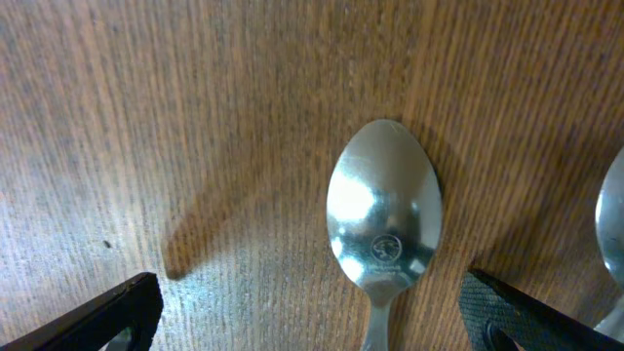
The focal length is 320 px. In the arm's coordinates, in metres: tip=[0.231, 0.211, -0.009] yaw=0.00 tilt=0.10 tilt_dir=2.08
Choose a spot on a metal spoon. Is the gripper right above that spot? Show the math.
Metal spoon: at (384, 199)
Spot straight below the gripper: (311, 277)
Offset right in the picture ≈ 0.018 m
Offset up in the picture ≈ 0.033 m
Picture right, in the arm's axes = (cos(yaw), sin(yaw)) = (cos(0.00), sin(0.00)) = (1.000, 0.000)
Picture up, in the arm's axes = (-sin(yaw), cos(yaw)) = (0.000, 1.000)
Move = offset right × picture right + offset up × picture up = 0.018 × (1.000, 0.000) + 0.033 × (0.000, 1.000) = (0.018, 0.033) m
Target = tip + move = (0.231, 0.211) + (0.018, 0.033) = (0.249, 0.244) m
Length of the move = √(0.018² + 0.033²) = 0.038 m
Lined up (within 0.02 m)? 0.038 ≥ 0.02, so no
